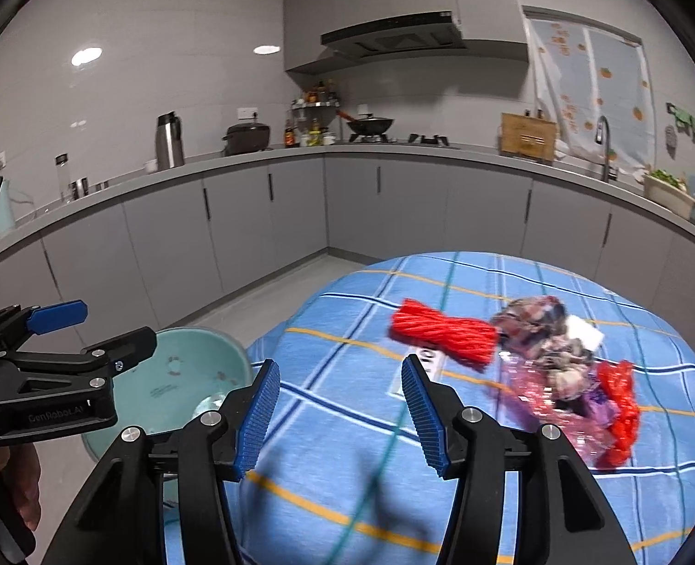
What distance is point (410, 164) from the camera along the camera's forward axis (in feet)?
4.561

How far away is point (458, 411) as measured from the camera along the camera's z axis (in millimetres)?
75

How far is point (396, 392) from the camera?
22.0cm

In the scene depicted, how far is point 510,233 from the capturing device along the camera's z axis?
1213 mm

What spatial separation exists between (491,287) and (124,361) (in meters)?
0.415

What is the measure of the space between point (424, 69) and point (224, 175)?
154.4 cm

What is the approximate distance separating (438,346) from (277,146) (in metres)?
2.179

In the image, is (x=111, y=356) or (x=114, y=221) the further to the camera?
(x=114, y=221)

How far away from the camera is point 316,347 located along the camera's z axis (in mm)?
269

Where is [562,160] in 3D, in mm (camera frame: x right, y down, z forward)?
(1344, -770, 1268)

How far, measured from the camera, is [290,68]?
5.732ft

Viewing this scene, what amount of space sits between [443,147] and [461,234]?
1.548ft

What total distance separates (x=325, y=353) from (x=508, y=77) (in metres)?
1.992

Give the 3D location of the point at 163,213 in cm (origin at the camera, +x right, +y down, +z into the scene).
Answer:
(-77.9, -30.2, 100.7)

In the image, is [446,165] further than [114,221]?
Yes

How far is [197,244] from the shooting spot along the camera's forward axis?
1194 mm

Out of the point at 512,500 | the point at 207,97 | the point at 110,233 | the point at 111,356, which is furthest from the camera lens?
the point at 207,97

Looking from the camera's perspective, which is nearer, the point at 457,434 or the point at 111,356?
the point at 457,434

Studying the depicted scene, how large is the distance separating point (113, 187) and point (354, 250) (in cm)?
145.7

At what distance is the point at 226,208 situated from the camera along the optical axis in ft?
4.148

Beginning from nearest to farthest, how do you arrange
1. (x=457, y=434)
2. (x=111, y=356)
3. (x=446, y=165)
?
(x=457, y=434), (x=111, y=356), (x=446, y=165)

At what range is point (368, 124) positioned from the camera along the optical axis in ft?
5.296

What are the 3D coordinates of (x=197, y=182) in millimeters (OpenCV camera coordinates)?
(-667, -455, 1093)
